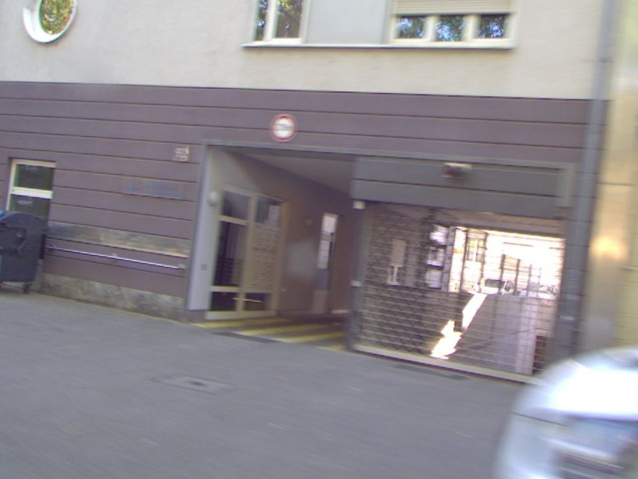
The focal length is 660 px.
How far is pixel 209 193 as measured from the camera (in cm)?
1167

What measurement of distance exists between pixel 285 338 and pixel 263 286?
107 inches

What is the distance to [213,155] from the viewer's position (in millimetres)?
11711

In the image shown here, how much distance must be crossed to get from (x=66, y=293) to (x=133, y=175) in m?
2.53

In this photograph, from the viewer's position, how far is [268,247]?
13.8 metres

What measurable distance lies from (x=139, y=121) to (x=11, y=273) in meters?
3.44

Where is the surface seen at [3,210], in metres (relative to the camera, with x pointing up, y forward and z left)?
(0.52, 13.68, 6.12)

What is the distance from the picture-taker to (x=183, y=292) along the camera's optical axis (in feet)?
37.9

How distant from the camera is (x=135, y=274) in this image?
39.5ft

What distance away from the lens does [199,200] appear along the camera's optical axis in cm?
1154

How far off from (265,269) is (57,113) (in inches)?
190

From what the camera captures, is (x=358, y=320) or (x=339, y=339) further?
(x=339, y=339)

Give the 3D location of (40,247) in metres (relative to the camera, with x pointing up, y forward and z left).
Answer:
(-0.17, 12.75, 5.07)

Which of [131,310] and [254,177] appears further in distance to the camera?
[254,177]

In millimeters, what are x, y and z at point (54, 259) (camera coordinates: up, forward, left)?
(-375, 12935, 4892)

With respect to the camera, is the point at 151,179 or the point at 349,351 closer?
the point at 349,351

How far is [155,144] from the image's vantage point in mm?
12060

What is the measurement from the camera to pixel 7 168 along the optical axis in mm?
13740

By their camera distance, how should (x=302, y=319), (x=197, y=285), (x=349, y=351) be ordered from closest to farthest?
(x=349, y=351) < (x=197, y=285) < (x=302, y=319)

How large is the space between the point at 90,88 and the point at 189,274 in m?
4.06

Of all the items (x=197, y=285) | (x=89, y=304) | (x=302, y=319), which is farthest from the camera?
(x=302, y=319)

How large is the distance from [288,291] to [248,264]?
159 cm

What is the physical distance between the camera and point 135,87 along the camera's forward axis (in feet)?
40.6
